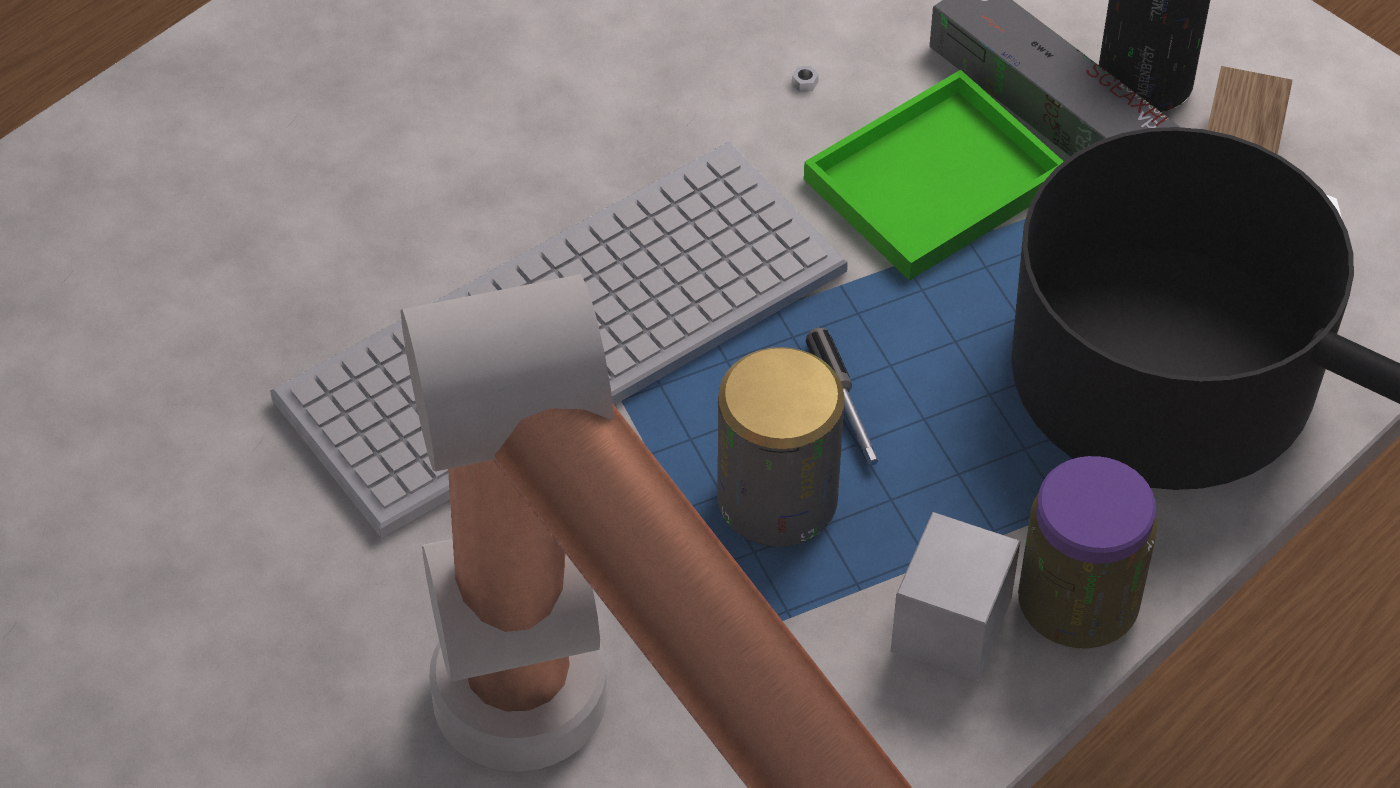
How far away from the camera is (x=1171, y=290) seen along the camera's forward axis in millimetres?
1888

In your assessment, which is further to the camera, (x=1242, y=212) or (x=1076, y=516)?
(x=1242, y=212)

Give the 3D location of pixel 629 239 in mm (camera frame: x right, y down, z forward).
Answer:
(-46, -101, 1898)

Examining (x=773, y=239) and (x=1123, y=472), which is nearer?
(x=1123, y=472)

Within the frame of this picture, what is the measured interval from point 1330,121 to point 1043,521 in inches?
18.67

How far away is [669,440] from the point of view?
182.2cm

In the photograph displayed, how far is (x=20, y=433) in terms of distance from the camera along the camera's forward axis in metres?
1.825

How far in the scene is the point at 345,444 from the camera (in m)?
1.799

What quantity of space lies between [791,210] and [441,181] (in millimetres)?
237

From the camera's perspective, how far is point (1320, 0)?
3.037 metres

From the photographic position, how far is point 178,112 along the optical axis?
6.523ft

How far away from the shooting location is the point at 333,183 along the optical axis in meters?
1.950

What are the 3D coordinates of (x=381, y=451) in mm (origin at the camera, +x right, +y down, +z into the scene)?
(-197, 36, 1800)

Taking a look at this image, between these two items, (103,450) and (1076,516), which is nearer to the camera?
(1076,516)

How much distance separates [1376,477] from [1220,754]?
339mm

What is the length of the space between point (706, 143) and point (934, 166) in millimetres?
155

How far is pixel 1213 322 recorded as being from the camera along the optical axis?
1.873m

